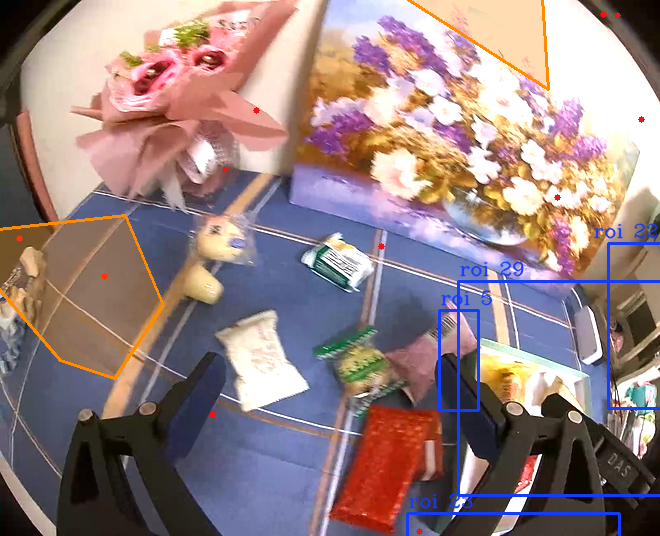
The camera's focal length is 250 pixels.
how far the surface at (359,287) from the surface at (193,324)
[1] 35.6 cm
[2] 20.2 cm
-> 2
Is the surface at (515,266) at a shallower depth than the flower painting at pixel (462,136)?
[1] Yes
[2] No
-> 2
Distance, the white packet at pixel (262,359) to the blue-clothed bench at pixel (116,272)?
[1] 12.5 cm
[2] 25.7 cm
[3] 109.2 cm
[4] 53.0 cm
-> 2
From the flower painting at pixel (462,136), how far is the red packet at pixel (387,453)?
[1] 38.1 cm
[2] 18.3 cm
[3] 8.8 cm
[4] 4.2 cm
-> 1
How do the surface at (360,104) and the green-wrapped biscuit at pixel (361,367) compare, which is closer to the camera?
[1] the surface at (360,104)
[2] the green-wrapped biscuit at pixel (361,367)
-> 2
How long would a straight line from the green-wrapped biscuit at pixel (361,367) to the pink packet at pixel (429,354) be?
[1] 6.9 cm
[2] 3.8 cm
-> 1
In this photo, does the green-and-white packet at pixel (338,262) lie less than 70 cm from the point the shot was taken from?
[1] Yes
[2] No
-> 1
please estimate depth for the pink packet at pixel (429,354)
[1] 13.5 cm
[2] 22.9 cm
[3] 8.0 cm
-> 2
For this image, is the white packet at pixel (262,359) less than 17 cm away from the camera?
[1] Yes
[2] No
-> 2
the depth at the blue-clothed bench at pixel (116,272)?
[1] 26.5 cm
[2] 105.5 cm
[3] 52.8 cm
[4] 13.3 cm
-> 1
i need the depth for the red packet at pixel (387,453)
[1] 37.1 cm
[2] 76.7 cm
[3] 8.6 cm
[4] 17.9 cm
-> 4
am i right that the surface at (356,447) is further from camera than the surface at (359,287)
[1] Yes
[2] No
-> 2
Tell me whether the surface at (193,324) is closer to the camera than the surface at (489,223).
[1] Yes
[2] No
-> 1
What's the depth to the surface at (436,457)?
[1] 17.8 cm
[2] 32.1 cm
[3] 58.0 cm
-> 1
